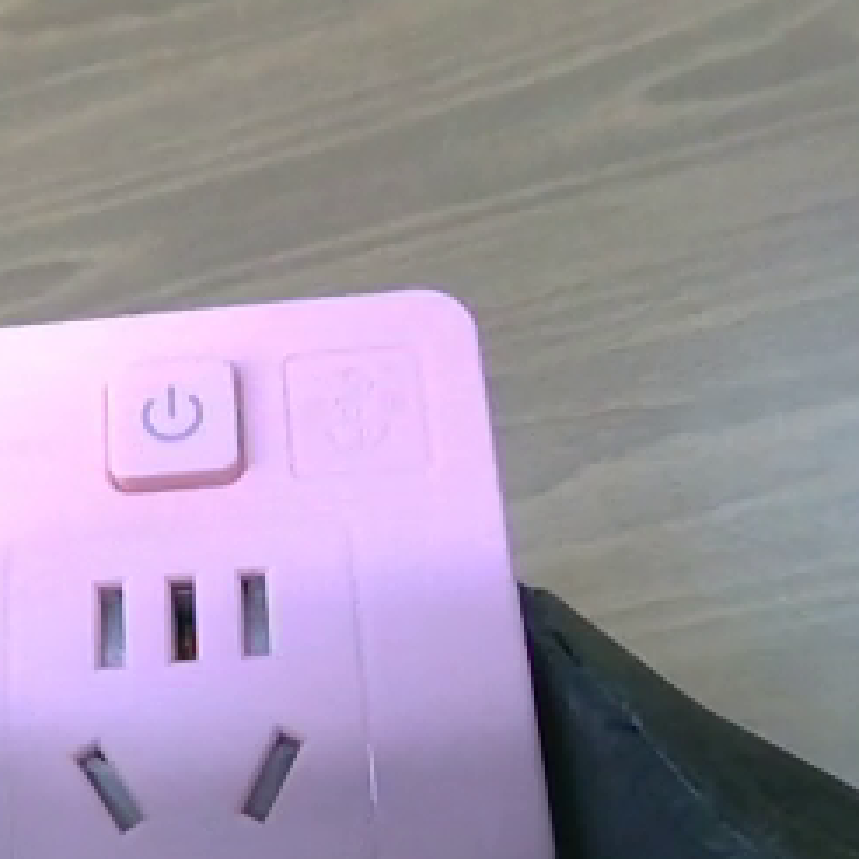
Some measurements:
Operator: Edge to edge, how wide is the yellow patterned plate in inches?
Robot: I can't find the yellow patterned plate in this picture.
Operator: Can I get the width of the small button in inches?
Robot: That'd be about 0.5 in.
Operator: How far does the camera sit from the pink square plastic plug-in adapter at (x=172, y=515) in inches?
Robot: Close to 4.9 in.
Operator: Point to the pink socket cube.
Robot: (x=186, y=717)
